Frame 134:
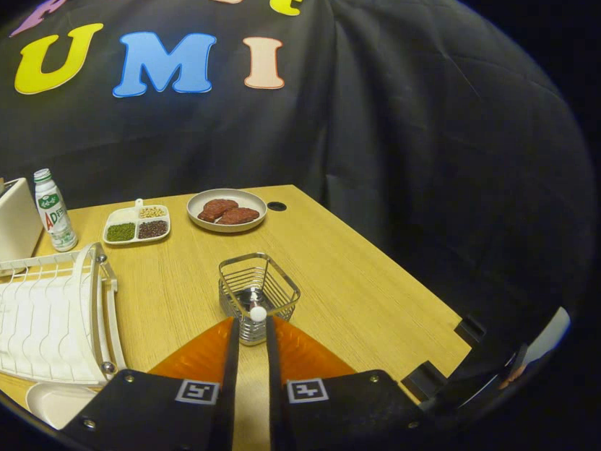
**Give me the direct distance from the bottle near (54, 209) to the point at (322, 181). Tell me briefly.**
Just about 103.6 cm.

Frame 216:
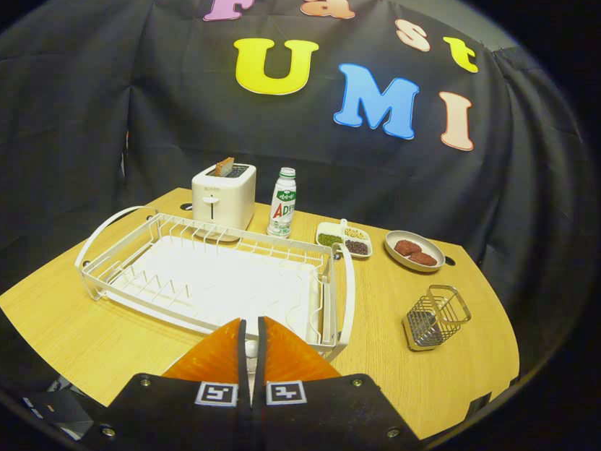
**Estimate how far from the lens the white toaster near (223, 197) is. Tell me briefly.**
Roughly 48.1 cm from the viewpoint.

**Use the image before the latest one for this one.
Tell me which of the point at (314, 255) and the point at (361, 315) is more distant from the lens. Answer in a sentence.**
The point at (314, 255) is further.

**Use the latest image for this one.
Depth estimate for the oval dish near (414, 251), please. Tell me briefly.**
63.6 cm, roughly.

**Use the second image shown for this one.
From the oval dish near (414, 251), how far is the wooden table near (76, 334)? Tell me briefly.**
Estimated: 80.0 cm.

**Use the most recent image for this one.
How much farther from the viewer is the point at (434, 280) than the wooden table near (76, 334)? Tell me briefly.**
Roughly 34.2 cm.

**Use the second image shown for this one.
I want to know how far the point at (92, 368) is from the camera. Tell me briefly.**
Maybe 15.5 cm.

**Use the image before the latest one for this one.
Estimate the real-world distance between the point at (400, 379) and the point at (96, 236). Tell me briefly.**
About 65.5 cm apart.

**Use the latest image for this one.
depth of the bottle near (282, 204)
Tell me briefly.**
About 54.6 cm.

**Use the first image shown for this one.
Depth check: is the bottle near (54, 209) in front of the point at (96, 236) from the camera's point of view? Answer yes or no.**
yes

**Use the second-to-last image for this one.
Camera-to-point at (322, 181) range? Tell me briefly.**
Roughly 110.5 cm.

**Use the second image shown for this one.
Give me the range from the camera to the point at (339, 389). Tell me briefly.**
About 6.4 cm from the camera.

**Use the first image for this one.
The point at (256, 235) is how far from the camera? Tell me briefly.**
Estimated at 51.2 cm.

